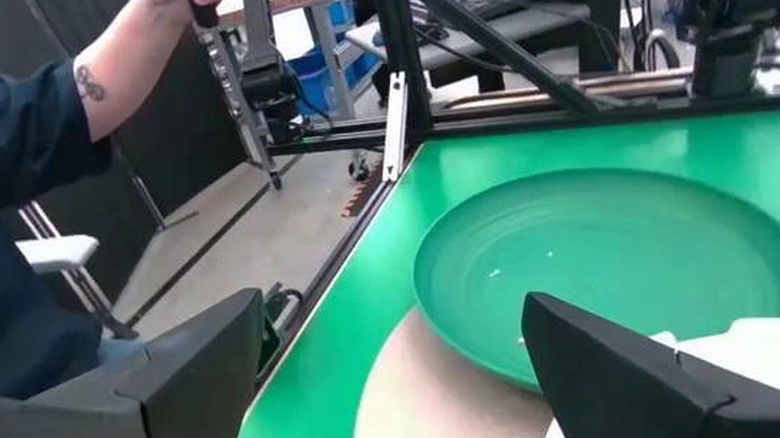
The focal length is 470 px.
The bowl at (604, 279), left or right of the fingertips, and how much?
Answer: right: 7.3 in
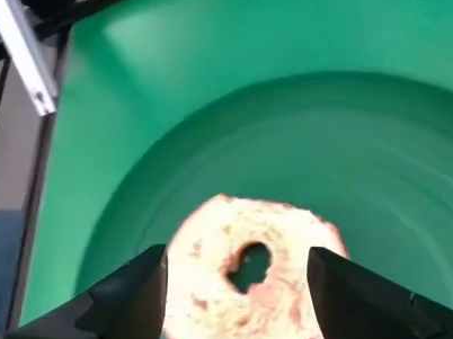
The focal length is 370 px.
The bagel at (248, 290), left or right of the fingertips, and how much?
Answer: right: 0.4 in
